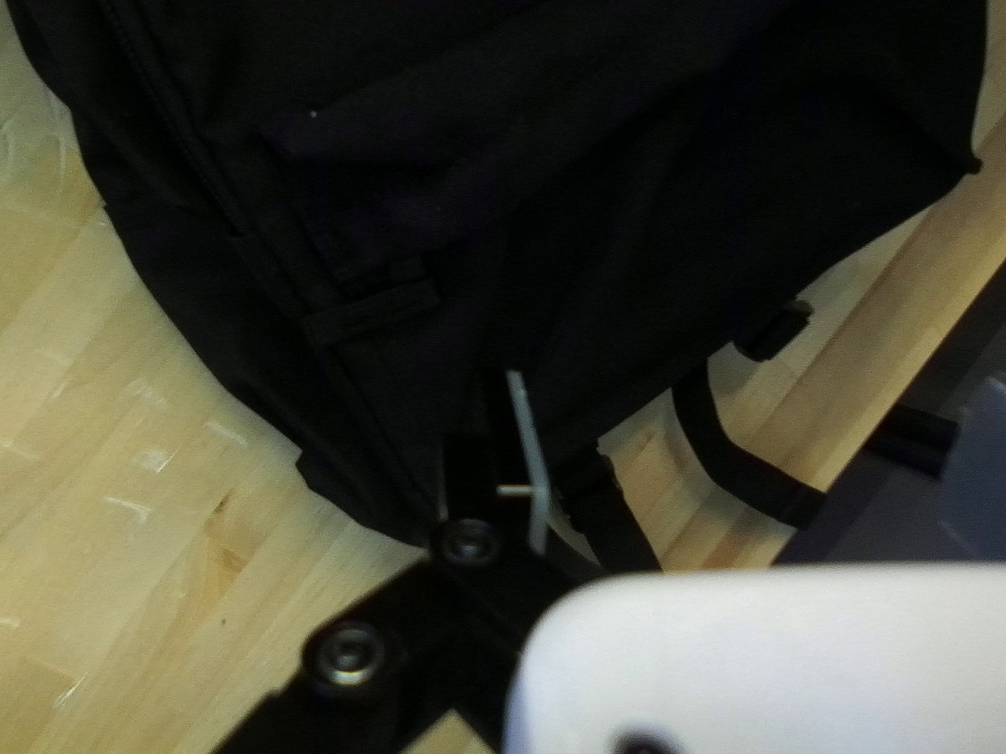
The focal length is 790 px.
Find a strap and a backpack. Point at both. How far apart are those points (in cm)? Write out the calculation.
Strap: pixel (591, 496), depth ≈ 39.0 cm
Backpack: pixel (416, 161), depth ≈ 25.3 cm
Gap across the image ≈ 15.3 cm
Depth gap = 39.0 - 25.3 = 13.7 cm
Straight-line distance = √(gap across the image² + depth gap²) = √(15.3² + 13.7²) = 20.5 cm
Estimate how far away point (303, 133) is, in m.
0.24
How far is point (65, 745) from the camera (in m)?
0.35
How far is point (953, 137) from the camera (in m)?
0.33
